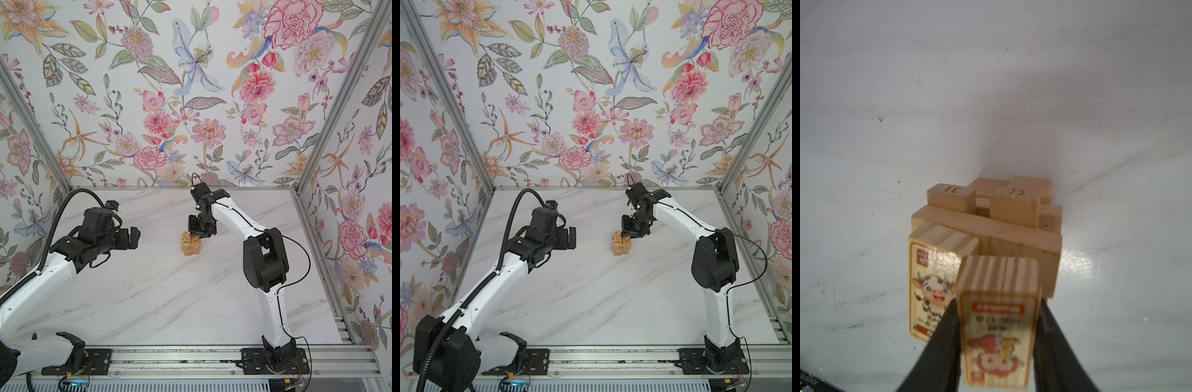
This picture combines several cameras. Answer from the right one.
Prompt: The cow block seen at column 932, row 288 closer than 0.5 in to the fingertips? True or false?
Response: false

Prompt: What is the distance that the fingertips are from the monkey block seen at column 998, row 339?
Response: 0.5 in

